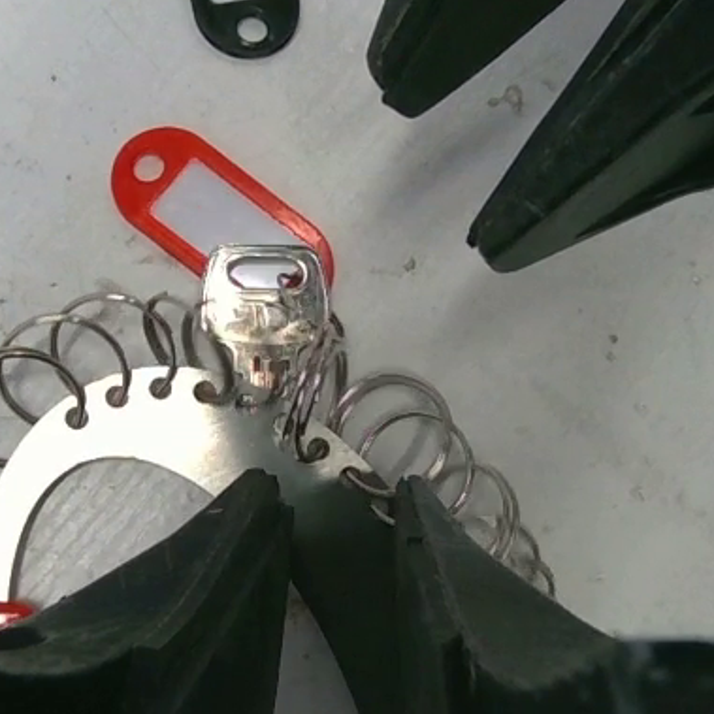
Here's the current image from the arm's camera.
I'm wondering whether the small key at (264, 287) is less wide than 10 mm.

No.

The small key at (264, 287) is how far from the camera? Give it in millimetres. Leave out the unit.

154

